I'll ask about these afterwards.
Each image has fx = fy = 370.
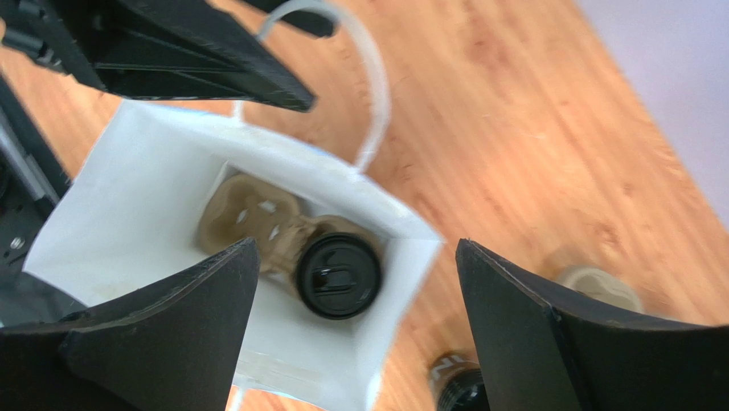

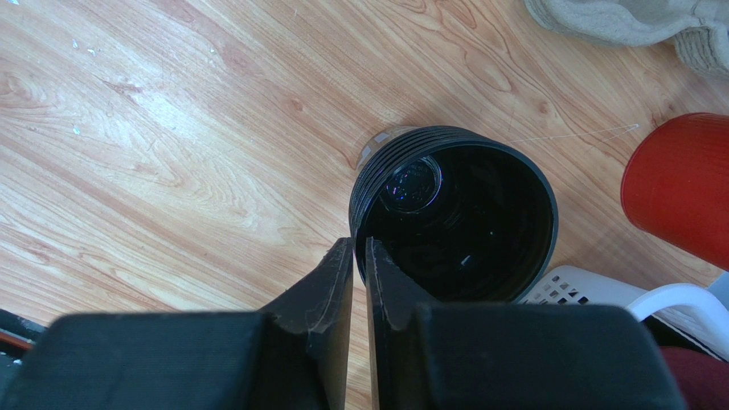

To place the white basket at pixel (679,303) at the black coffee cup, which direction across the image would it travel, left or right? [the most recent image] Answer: left
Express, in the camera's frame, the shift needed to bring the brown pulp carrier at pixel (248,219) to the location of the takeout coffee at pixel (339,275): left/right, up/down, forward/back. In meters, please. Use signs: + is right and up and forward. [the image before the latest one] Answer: (0.111, -0.052, -0.071)
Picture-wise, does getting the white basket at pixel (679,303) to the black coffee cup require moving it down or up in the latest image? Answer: up
